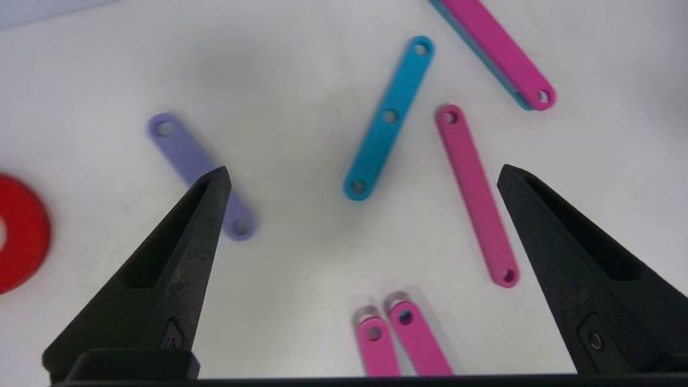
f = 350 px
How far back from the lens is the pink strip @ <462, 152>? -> Roughly 22.8 cm.
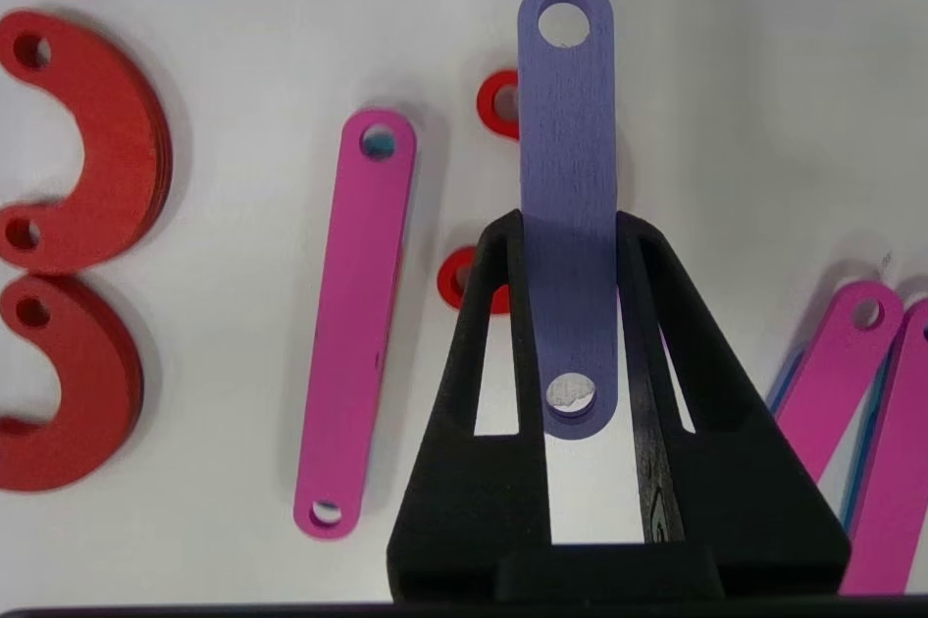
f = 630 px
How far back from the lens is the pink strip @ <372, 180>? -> Roughly 17.2 cm.
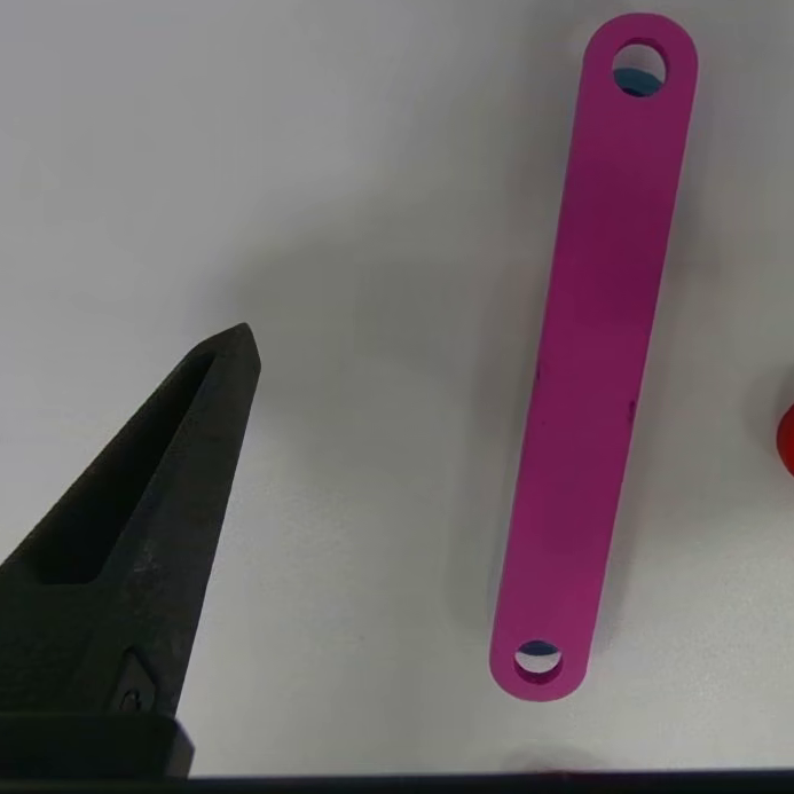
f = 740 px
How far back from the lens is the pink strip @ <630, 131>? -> Roughly 13.2 cm.
